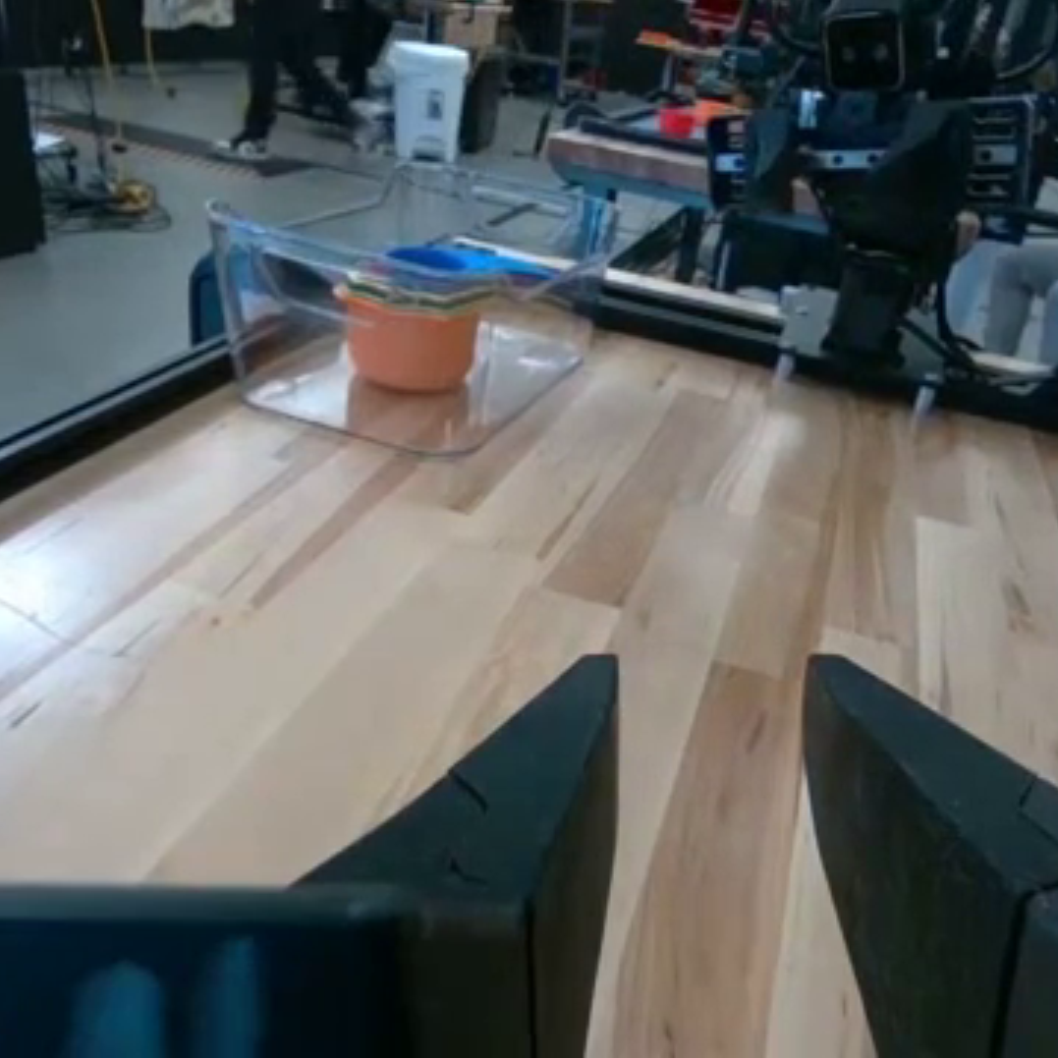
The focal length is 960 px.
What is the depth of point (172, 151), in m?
4.316
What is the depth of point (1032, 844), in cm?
6.4
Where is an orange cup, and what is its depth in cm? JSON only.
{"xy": [411, 346], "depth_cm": 51.2}
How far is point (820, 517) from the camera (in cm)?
53.5
